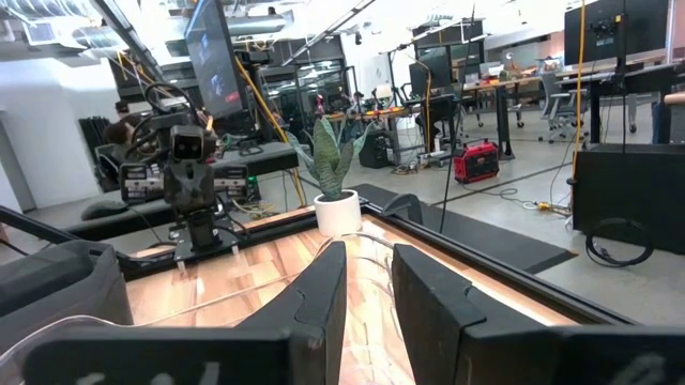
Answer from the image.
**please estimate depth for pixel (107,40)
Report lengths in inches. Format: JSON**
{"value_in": 177.5}

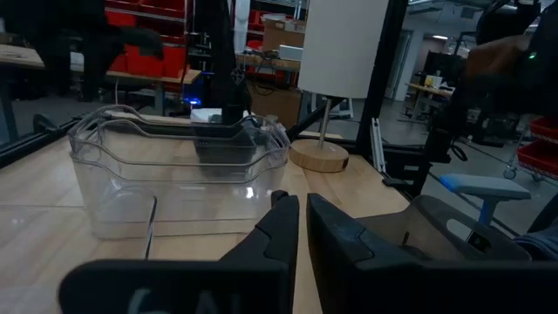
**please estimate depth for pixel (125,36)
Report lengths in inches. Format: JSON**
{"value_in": 12.4}

